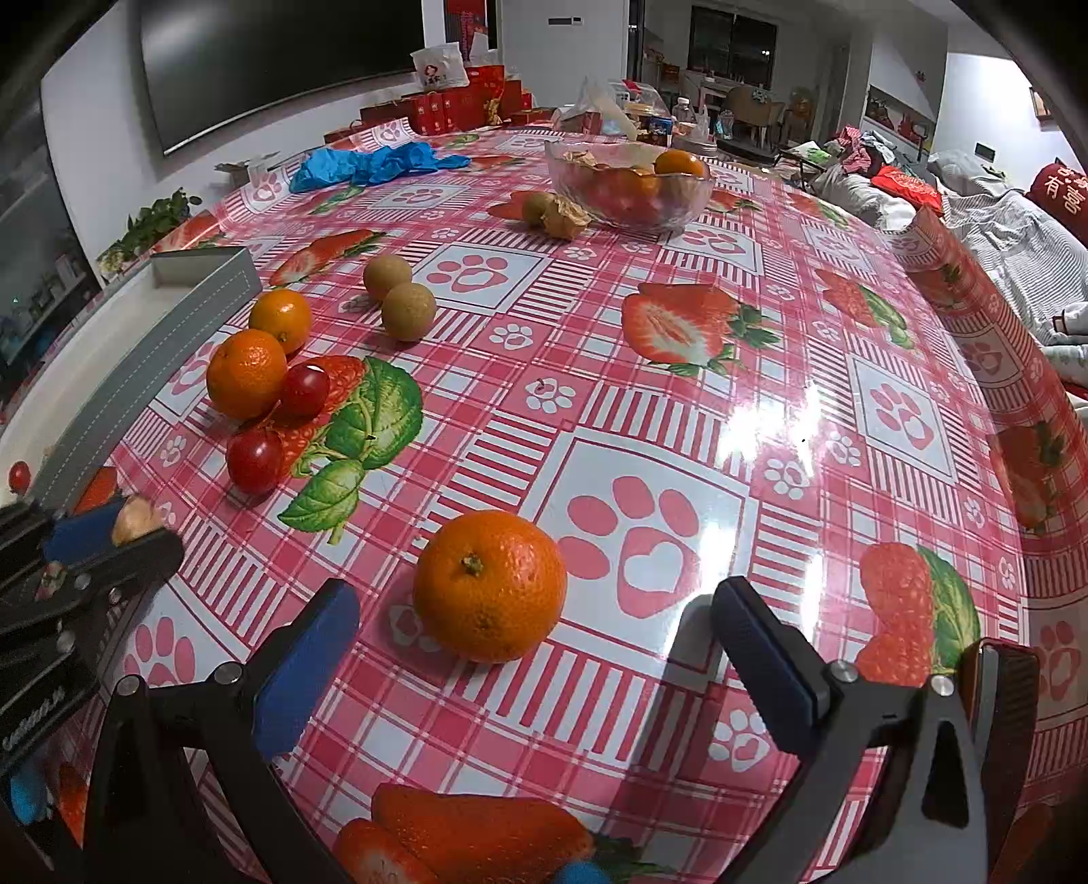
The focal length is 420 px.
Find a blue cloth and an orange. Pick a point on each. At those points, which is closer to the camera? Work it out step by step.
Blue cloth: at (326, 167), depth ~ 37.6 cm
Orange: at (489, 590), depth ~ 8.6 cm
Comparison: 8.6 < 37.6
Answer: orange
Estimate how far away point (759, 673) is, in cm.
7.5
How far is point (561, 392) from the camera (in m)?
0.16
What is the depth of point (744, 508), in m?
0.13
